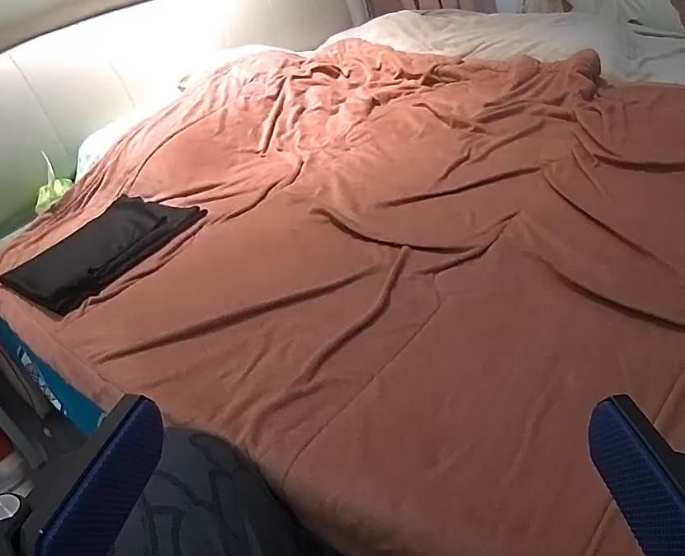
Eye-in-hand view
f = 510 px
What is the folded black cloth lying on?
The folded black cloth is lying on the blanket on the bed.
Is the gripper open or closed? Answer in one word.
Open
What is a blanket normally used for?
A blanket is normally used to keep someone warm, especially in bed.
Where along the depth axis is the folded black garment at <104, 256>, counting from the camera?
approx. 56.0 cm
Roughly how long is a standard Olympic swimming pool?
50 metres
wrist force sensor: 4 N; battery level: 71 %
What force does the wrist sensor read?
4 N
